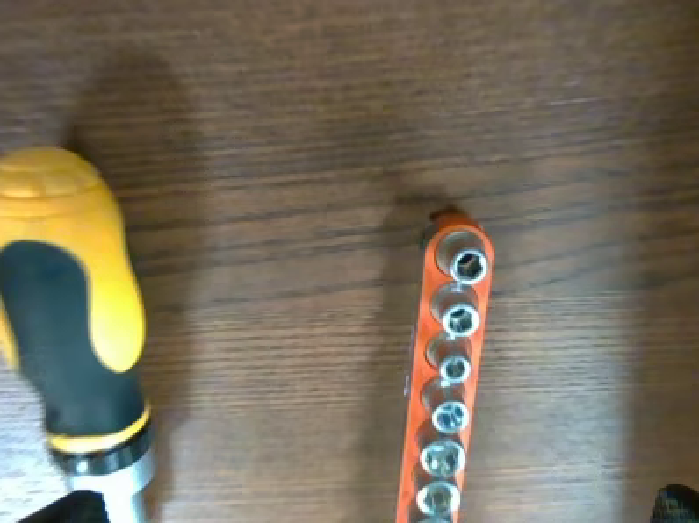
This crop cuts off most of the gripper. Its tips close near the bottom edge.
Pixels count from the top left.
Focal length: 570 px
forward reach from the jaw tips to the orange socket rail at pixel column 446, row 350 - 4.8 cm.
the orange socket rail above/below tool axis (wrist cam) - Up: 0.5 cm.
